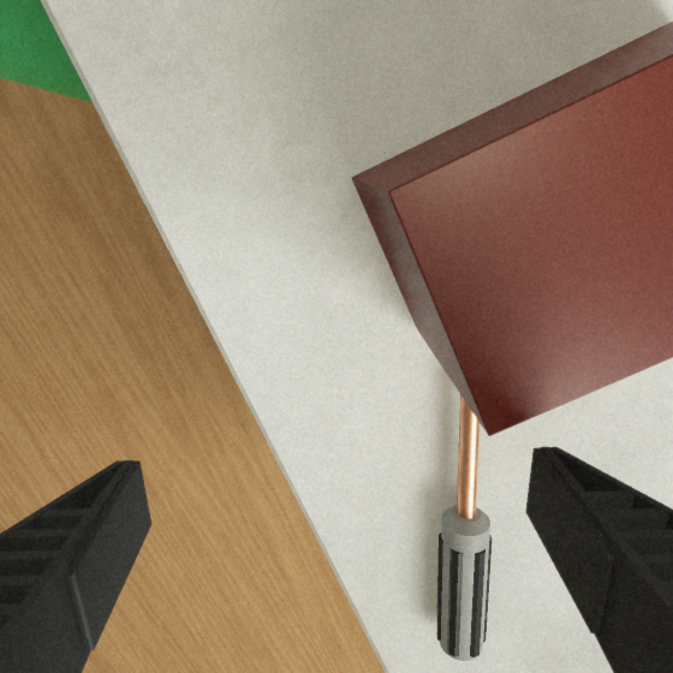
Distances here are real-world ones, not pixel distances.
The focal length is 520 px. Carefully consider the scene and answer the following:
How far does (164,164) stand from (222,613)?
1209mm

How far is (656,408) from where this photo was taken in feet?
0.582

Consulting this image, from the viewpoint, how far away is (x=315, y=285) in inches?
6.16

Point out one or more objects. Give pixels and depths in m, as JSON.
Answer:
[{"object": "screwdriver", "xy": [464, 555], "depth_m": 0.172}, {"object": "block", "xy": [541, 236], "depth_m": 0.087}]

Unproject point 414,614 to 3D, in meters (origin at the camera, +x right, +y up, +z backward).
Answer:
(0.030, -0.107, -0.200)

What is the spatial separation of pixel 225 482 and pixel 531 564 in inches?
35.91

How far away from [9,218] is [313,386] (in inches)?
34.96

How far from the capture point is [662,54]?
0.084m

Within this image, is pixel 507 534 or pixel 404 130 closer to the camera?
pixel 404 130

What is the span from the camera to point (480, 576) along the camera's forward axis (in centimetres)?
17.4

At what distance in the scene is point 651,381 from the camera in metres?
0.174

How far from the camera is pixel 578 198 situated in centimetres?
8.6

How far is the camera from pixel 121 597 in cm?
111.0

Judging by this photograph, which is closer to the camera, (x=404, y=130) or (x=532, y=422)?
(x=404, y=130)

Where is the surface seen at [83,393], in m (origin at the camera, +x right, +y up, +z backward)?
(-0.464, -0.105, -0.957)

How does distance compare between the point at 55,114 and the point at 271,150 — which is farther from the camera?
the point at 55,114

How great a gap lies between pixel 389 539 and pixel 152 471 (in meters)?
0.931

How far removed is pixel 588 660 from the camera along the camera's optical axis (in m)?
0.214
